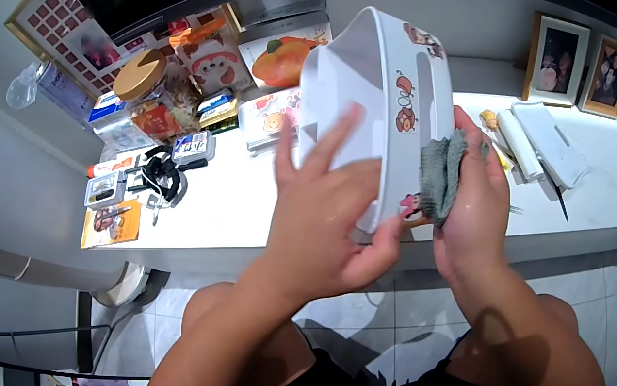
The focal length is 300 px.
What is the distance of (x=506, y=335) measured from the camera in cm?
20.3

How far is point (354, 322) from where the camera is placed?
0.744m

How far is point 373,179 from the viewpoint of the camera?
0.221 m

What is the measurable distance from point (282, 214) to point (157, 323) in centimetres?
85.2

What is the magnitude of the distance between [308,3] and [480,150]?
1.302ft

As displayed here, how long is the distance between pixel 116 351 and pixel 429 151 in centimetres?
114.0

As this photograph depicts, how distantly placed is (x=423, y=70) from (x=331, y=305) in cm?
69.1

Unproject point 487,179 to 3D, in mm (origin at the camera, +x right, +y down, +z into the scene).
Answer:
(154, -15, 225)

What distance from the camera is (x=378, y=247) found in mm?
222

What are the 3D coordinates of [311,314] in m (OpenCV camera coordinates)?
(0.006, 0.336, 0.780)

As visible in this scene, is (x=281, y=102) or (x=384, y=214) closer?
(x=384, y=214)

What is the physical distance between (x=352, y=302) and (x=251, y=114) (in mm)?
556

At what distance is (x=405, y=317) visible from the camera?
719mm

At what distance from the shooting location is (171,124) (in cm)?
51.5

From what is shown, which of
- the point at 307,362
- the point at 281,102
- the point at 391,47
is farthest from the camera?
the point at 281,102

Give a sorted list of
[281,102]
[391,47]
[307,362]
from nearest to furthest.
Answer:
[391,47] → [307,362] → [281,102]

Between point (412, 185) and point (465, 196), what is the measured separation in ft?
0.152

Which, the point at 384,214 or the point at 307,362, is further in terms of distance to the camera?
the point at 307,362

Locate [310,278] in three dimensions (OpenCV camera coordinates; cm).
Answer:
(0.2, 6.6, 22.4)

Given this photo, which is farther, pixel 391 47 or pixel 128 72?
pixel 128 72

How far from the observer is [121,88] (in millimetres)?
432

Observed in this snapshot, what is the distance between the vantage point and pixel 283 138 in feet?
0.861

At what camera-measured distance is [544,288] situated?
64.0 cm
